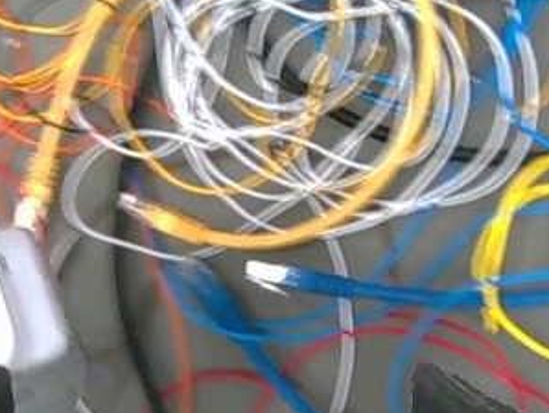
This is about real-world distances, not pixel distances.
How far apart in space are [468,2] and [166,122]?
0.468 ft

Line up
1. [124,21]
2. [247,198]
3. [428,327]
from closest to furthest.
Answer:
[428,327] → [247,198] → [124,21]

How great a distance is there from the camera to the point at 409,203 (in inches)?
12.05

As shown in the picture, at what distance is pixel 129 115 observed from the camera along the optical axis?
35.0 centimetres

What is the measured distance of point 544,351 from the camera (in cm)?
28.0

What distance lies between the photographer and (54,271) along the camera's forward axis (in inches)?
13.64

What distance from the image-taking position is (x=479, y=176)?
11.91 inches

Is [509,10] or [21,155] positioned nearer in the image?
[509,10]

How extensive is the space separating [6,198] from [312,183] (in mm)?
161

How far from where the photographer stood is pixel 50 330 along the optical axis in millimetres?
160

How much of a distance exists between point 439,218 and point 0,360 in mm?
200

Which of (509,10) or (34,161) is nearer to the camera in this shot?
(509,10)

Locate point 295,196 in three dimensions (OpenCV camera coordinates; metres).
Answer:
(0.009, -0.004, 0.320)

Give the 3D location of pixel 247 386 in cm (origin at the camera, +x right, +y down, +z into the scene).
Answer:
(-1.2, 7.9, 31.2)

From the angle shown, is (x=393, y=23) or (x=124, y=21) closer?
(x=393, y=23)

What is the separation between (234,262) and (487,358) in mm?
114

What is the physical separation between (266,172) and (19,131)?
0.141 metres

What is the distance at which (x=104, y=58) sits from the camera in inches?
14.28

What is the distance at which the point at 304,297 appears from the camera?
1.026ft

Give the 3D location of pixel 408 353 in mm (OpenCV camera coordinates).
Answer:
(55, 60, 297)

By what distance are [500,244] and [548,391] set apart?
6.0cm

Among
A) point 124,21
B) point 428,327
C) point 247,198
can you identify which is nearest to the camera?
point 428,327

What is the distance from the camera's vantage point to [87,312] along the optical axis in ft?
1.113
